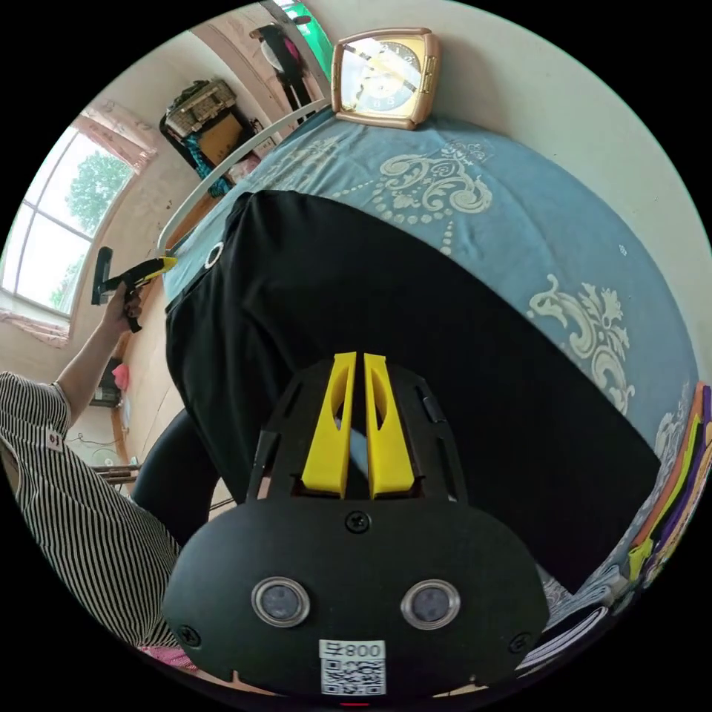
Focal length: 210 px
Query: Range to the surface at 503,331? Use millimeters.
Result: 205 millimeters
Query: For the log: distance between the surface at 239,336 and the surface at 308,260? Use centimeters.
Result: 15 centimeters
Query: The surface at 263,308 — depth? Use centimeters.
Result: 27 centimeters
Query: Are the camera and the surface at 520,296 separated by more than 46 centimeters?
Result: no
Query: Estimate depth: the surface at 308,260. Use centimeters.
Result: 28 centimeters
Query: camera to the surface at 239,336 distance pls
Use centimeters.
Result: 27 centimeters
